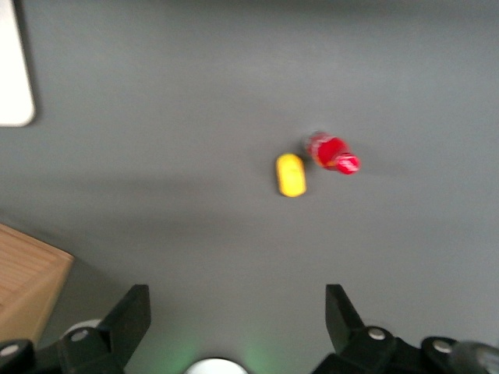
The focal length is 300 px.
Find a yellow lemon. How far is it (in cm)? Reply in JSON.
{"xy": [290, 175], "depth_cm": 53.0}
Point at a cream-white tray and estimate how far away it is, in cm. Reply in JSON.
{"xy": [12, 70], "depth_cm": 51.2}
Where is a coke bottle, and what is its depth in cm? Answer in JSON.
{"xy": [331, 152], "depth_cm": 42.6}
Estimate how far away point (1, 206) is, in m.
0.579
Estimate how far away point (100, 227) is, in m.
0.597
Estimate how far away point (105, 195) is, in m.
0.579
